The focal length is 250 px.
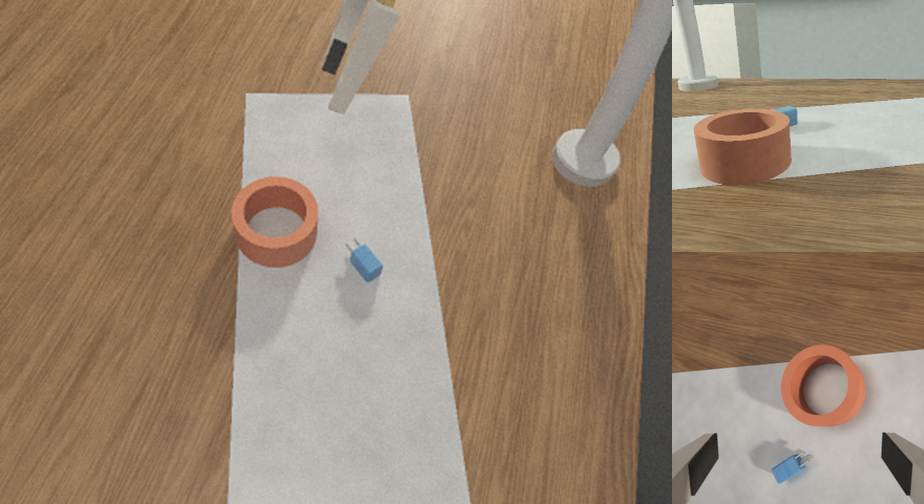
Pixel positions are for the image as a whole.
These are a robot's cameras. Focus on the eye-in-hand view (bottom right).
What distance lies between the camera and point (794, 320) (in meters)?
0.40

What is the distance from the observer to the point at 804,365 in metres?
0.34

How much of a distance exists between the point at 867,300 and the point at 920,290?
0.224 ft

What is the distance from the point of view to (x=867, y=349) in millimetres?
348

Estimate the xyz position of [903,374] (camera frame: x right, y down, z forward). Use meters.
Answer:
(0.136, -0.005, 0.325)

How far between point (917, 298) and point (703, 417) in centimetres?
38.2

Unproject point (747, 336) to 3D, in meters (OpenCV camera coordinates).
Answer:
(-0.088, -0.072, 0.432)

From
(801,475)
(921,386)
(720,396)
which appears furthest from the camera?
(720,396)

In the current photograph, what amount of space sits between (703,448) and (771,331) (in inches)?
12.20

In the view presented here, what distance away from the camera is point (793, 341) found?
0.40 m

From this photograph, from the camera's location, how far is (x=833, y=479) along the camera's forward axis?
13.19 inches

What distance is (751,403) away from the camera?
405 mm

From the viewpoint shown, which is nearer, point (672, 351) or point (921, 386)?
point (921, 386)

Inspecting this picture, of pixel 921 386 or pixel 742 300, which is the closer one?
pixel 921 386

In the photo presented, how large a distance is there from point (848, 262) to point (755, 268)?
17.0 centimetres

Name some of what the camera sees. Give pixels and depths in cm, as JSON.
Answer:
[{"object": "plug", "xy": [789, 467], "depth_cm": 33.4}]

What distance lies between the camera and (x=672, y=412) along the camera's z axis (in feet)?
1.53

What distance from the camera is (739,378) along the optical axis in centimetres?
42.2
